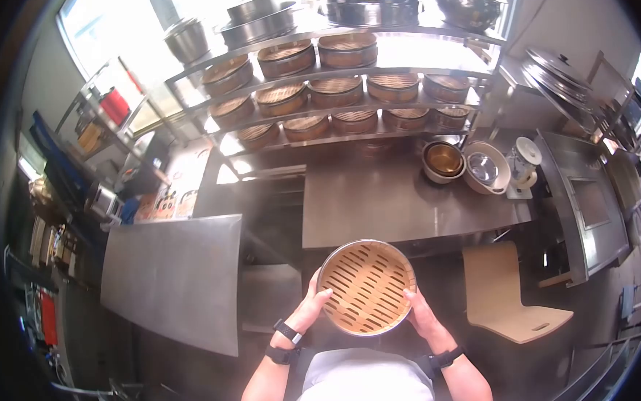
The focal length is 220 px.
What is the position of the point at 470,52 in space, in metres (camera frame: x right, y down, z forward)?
(0.649, -0.654, 0.653)

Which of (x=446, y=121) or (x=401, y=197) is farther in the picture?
(x=401, y=197)

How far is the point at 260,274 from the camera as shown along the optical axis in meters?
1.659

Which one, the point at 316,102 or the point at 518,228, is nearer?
the point at 316,102

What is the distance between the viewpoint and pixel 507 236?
3.776ft

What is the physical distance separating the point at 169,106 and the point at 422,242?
1694 mm

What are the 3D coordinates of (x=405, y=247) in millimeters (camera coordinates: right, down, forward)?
(442, 248, 1093)

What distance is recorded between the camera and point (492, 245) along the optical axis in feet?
3.123

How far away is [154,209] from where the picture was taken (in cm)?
110.6

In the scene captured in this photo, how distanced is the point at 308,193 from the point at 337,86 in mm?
738

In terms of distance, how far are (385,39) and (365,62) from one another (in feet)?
0.724

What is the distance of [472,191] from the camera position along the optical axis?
867 mm

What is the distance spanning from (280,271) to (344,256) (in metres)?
1.374

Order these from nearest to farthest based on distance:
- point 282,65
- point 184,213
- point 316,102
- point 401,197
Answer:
point 282,65
point 316,102
point 184,213
point 401,197

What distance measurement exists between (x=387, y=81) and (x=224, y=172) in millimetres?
958

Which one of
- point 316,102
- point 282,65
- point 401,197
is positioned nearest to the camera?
point 282,65

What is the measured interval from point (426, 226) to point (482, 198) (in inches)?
47.92

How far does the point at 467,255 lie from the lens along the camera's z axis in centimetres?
92.5

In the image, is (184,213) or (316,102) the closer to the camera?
(316,102)

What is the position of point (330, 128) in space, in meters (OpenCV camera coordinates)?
(0.040, -0.311, 0.932)

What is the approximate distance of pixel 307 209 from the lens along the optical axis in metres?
1.475

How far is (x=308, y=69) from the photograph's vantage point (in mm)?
663

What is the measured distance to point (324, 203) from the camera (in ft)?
4.888
